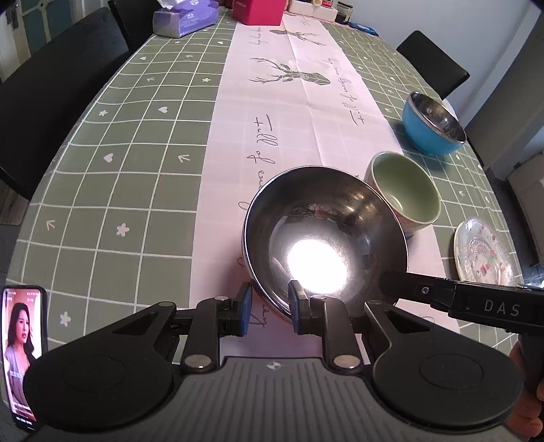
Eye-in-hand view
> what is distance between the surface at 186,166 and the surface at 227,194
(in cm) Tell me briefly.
Estimated: 6.2 cm.
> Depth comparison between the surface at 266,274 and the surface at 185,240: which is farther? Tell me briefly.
The surface at 185,240, by depth.
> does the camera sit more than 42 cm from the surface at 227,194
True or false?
false
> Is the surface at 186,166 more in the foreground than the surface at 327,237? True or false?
false
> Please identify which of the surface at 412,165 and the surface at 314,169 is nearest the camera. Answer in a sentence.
It's the surface at 314,169.
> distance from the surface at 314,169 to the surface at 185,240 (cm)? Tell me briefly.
Close to 13.4 cm.
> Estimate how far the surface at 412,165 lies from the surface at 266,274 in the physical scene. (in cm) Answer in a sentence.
It comes to 23.5 cm.
